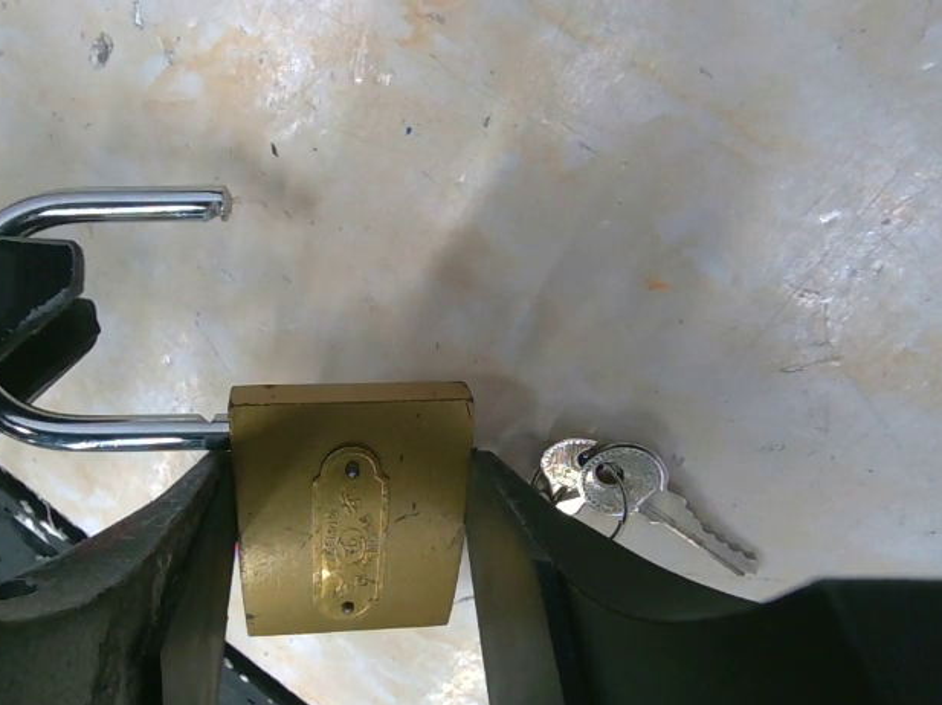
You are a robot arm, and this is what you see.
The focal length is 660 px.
Fingertips: closer than 1.3 in to the keys located at (619, 484)? (Y/N) -> N
Distance between end-effector fingertips and the brass padlock located at (351, 527)? -> 0.6 in
